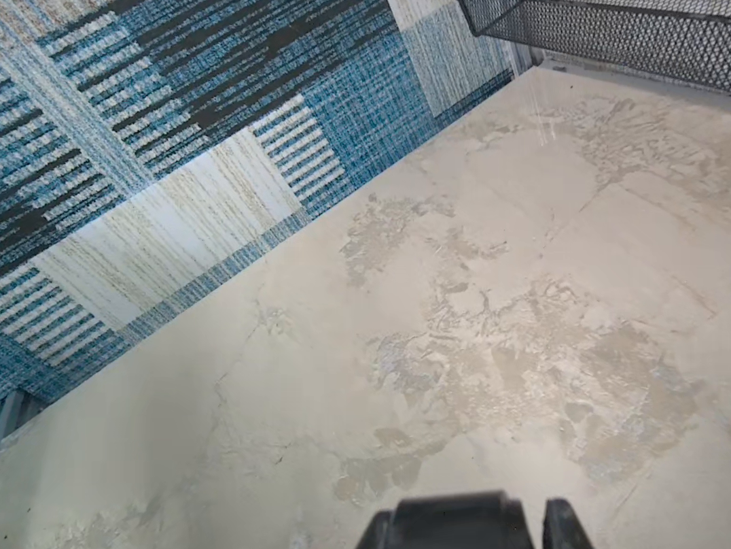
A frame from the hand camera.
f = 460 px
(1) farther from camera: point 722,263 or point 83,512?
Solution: point 83,512
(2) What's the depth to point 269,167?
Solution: approx. 59.2 cm
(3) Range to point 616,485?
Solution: approx. 20.6 cm
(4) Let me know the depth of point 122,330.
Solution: approx. 62.4 cm
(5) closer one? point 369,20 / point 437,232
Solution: point 437,232
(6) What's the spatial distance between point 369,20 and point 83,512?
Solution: approx. 52.3 cm
